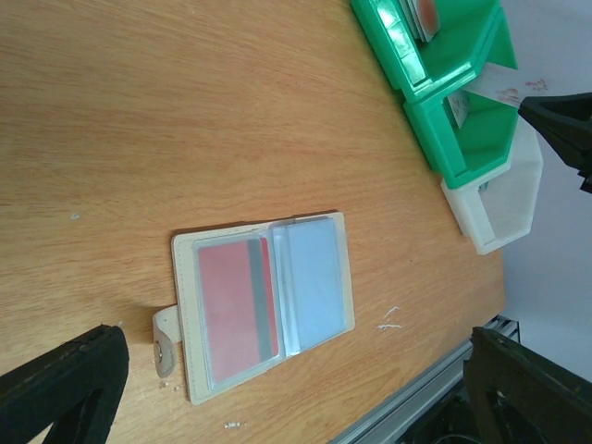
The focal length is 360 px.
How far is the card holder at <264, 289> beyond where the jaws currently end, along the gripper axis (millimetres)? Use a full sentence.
Along the tool axis, the card holder at <264, 289> sits beyond the tool tip by 134 mm.

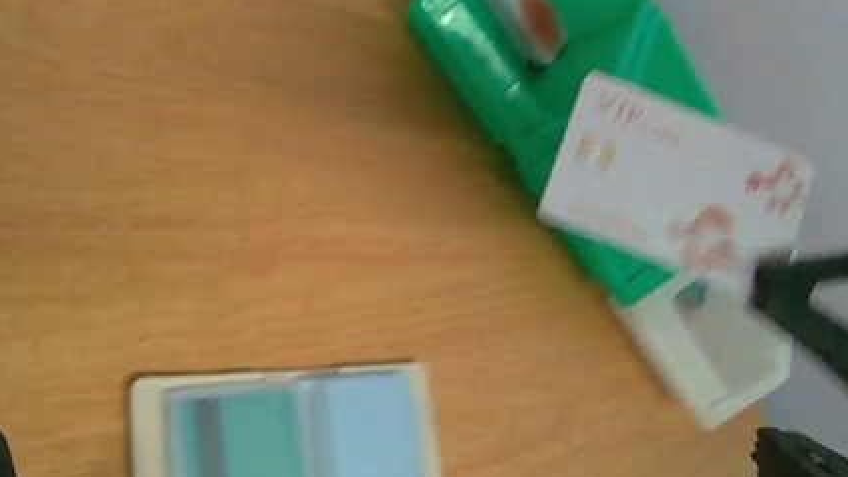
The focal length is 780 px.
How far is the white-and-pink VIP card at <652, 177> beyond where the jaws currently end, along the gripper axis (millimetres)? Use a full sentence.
Along the tool axis, the white-and-pink VIP card at <652, 177> sits beyond the tool tip by 159 mm.

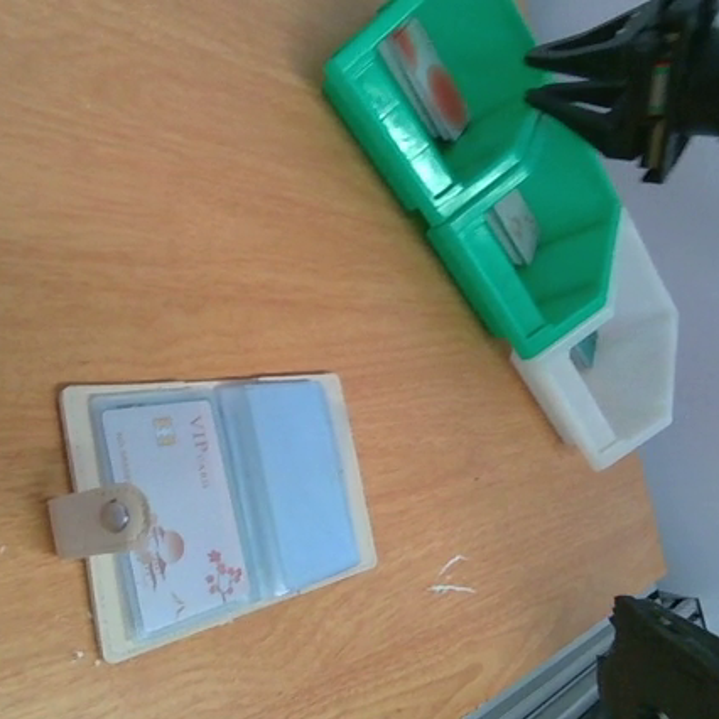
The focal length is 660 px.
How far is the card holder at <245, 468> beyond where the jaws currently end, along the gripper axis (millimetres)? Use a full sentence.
Along the tool axis, the card holder at <245, 468> sits beyond the tool tip by 182 mm.

